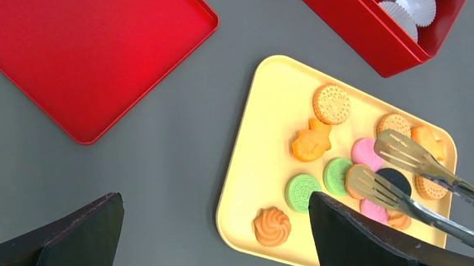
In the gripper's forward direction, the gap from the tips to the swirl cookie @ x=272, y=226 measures 3.2in.
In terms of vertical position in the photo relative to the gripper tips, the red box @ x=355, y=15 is further up.
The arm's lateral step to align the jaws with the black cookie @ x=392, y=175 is 8.4in right.
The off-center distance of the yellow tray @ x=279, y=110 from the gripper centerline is 2.9in right.
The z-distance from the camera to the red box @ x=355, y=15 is 14.2in.
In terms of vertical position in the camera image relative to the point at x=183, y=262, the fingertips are further up.
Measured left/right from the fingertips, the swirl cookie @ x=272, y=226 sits 2.4in right.
